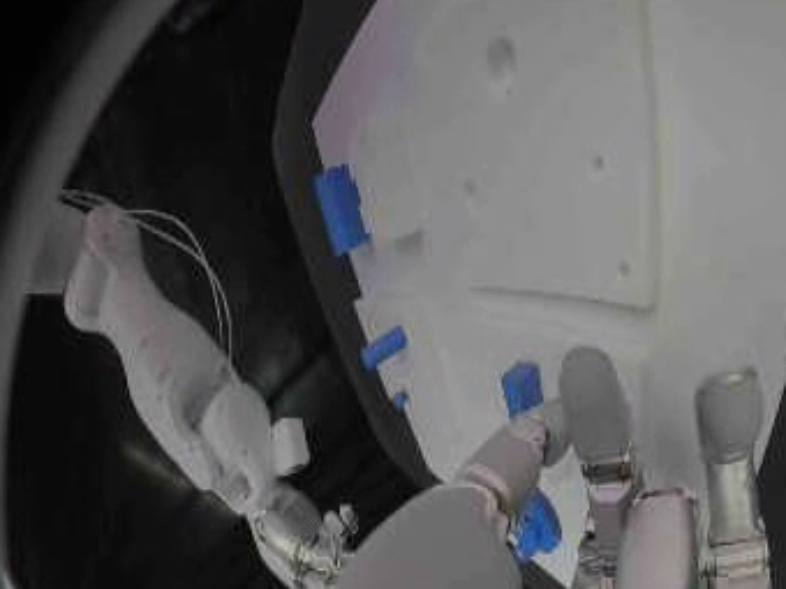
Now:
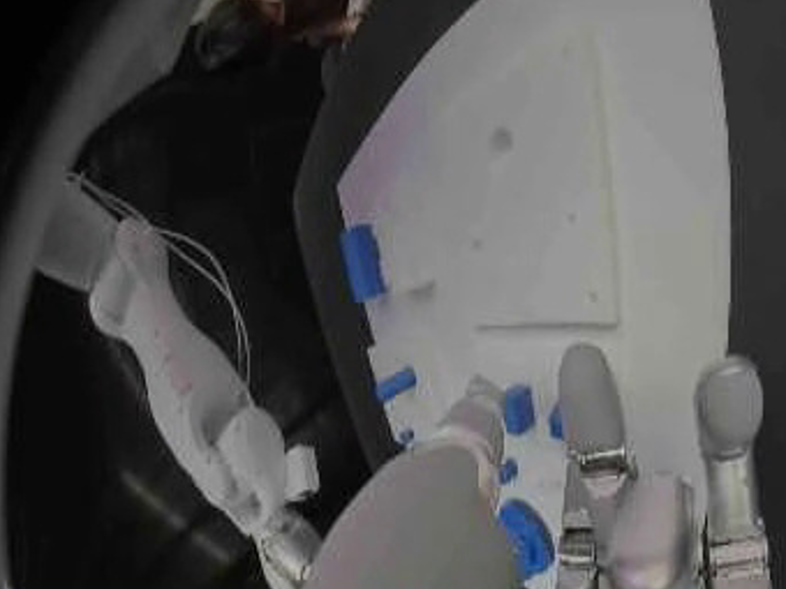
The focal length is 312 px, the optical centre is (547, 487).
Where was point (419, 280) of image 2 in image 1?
[405, 229]
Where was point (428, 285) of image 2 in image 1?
[415, 234]
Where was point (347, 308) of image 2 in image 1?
[330, 260]
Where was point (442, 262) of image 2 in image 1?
[431, 209]
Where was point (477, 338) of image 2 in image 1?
[474, 300]
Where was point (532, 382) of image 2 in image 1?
[541, 359]
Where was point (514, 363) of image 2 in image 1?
[519, 335]
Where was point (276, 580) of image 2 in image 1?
[271, 558]
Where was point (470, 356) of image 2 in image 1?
[467, 320]
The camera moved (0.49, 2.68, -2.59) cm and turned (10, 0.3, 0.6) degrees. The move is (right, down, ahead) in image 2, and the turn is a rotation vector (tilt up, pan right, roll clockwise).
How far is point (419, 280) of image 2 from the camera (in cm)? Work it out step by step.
Match in image 1: (405, 229)
Lens distortion: too large to triangulate
Estimated depth ≈ 20.8 cm
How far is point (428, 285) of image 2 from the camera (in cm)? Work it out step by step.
Match in image 1: (415, 234)
Lens distortion: too large to triangulate
Estimated depth ≈ 21.5 cm
